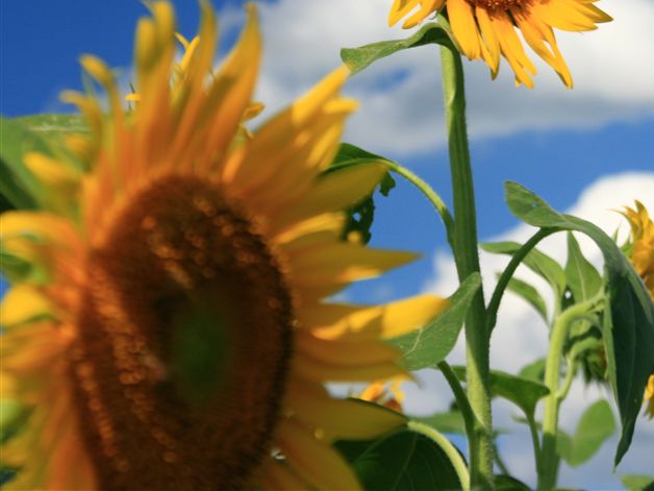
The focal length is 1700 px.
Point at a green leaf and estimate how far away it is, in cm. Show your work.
Location: (620, 317)
Edges: (516, 182), (632, 437)
Size in pixels = √((632 − 516)² + (437 − 182)²) = 280 px
Real size ≈ 14.7 cm
Depth = focal length × real size / size in pixels = 1700 × 14.7 / 280 = 89.2 cm
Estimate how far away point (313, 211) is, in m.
0.731
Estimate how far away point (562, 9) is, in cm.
110.4
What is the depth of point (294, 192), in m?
0.725
